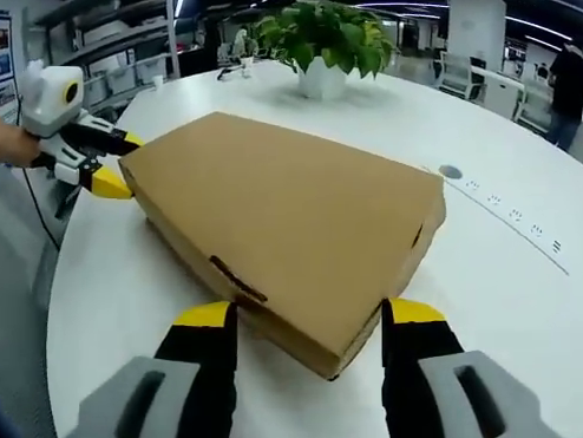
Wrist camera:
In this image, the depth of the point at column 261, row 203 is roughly 152 millimeters.
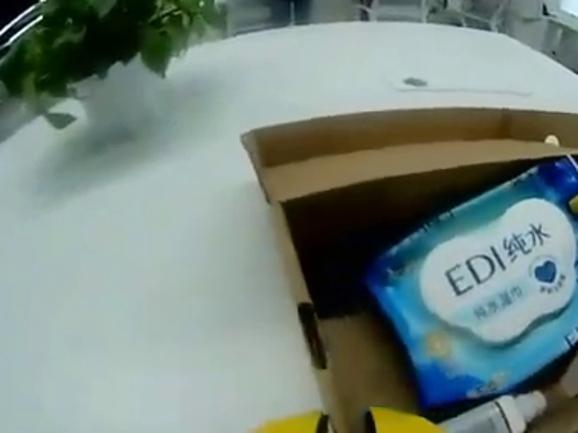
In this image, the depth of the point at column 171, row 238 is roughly 293 millimeters.
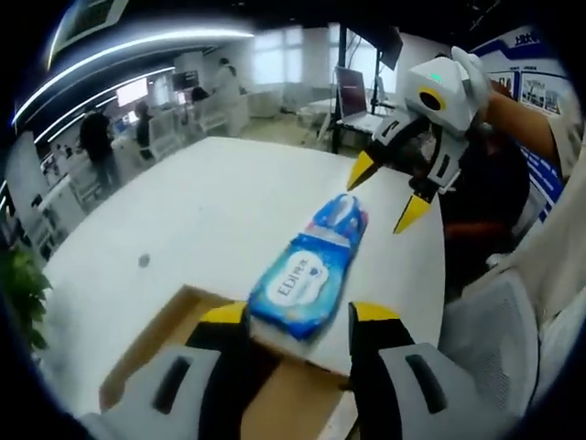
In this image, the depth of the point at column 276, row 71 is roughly 3781 millimeters.
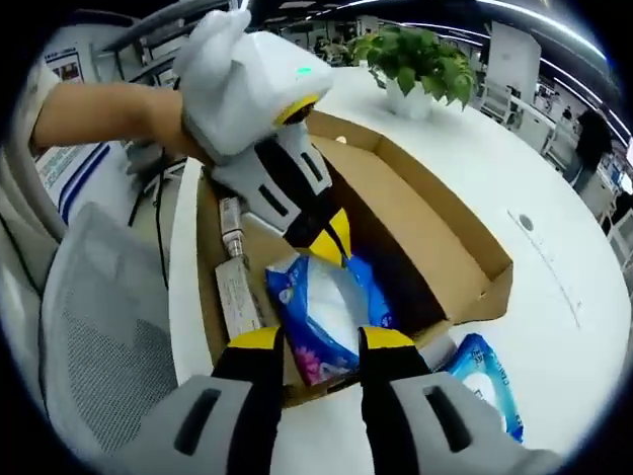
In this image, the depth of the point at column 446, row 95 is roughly 420 millimeters.
